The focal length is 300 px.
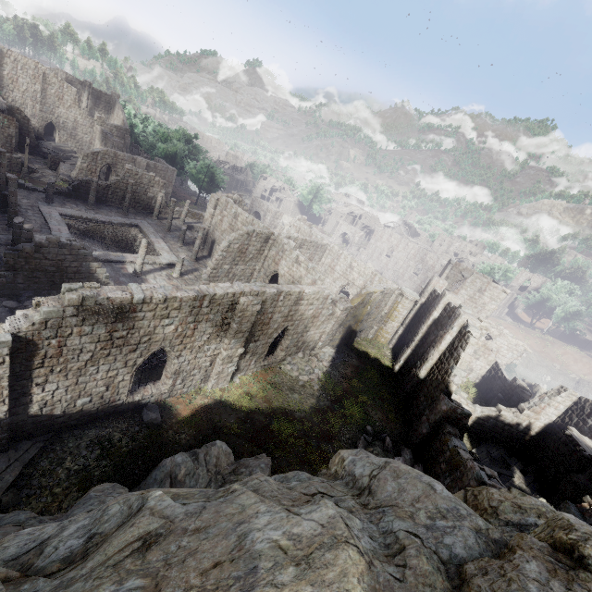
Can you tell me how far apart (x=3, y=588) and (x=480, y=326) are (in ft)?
76.7

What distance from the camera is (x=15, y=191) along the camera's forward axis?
2198 cm

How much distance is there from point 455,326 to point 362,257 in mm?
55301

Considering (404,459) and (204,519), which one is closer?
(204,519)

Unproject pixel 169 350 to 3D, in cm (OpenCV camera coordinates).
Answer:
(-578, 248, 1355)

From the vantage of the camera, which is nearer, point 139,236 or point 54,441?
point 54,441

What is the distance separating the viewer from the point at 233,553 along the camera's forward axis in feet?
12.4

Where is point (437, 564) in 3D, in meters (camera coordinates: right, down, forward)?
(2.06, 3.90, 4.30)

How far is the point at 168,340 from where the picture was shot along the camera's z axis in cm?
1321

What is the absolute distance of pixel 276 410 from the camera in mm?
17609

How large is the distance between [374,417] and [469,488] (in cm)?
1213

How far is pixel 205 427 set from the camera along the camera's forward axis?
14.9 metres

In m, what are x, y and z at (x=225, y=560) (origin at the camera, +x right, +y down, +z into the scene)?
(-0.88, 3.30, 3.69)

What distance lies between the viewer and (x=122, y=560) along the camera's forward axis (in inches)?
143

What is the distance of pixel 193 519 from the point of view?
423 cm

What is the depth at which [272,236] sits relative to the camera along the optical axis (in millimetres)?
27484

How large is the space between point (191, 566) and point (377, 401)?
20.3m

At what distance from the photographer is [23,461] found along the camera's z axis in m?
10.7

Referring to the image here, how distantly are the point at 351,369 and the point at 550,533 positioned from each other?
2068 cm

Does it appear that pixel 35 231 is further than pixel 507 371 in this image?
No

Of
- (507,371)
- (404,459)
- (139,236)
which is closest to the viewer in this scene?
(404,459)

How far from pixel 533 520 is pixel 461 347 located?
1367 cm

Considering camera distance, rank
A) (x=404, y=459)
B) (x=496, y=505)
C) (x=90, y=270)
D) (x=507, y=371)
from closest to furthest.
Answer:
(x=496, y=505), (x=404, y=459), (x=90, y=270), (x=507, y=371)
